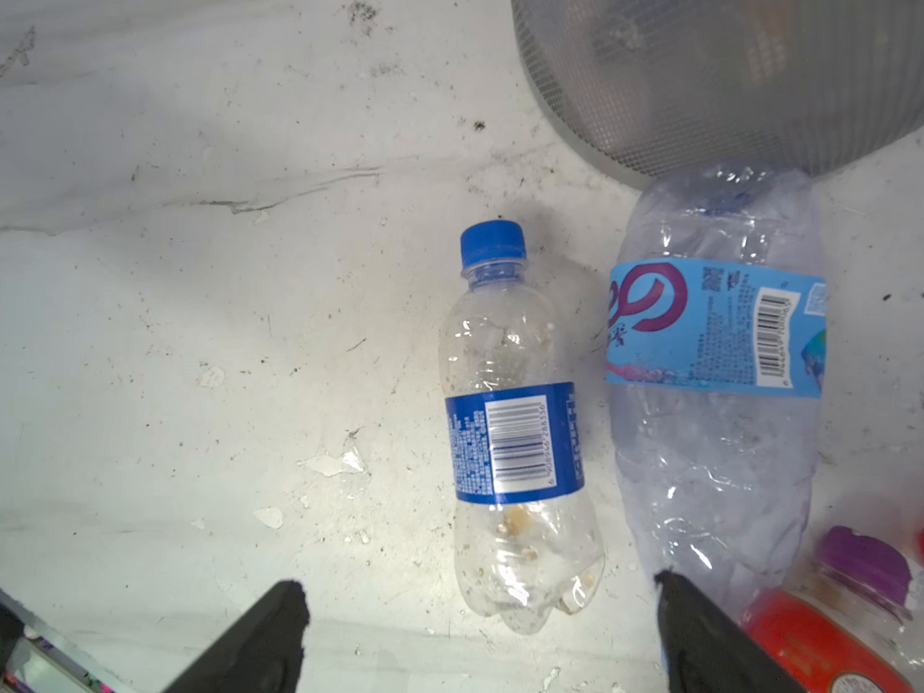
Q: Looking at this photo, which side of the purple cap at column 853, row 553 holds the bottle at column 530, row 559, right or left?
A: Left.
Q: If the arm must stay on the far side of the purple cap at column 853, row 553 from the bottle at column 530, row 559, which side of the purple cap at column 853, row 553 should it be on, right or left?
A: Right.
